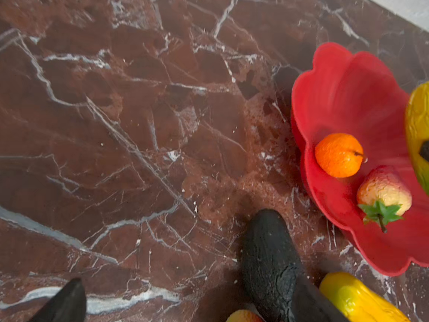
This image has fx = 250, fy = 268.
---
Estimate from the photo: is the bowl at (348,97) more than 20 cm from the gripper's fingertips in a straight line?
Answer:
Yep.
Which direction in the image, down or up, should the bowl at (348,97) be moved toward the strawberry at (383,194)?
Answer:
Down.
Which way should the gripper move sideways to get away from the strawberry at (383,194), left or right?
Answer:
Left.
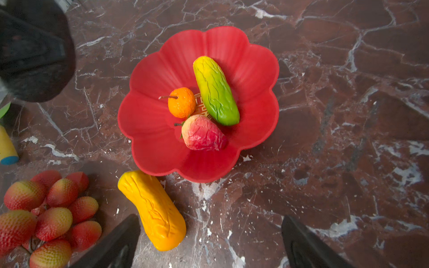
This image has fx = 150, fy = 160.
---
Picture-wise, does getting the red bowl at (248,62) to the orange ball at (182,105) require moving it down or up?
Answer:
Down.
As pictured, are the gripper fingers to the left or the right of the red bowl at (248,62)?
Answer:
Left.
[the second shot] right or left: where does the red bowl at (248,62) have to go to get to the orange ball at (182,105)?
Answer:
Left.
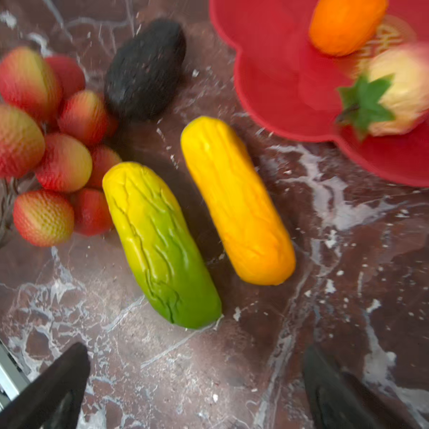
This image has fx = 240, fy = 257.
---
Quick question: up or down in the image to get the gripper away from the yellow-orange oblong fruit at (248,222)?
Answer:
Down.
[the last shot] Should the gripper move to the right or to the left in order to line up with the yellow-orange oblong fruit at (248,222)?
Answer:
Right.
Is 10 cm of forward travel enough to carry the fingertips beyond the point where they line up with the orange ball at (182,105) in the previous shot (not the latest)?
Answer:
Nope.
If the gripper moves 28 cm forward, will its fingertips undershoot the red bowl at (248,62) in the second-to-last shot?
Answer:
Nope.
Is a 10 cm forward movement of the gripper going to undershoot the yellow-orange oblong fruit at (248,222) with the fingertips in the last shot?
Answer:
Nope.
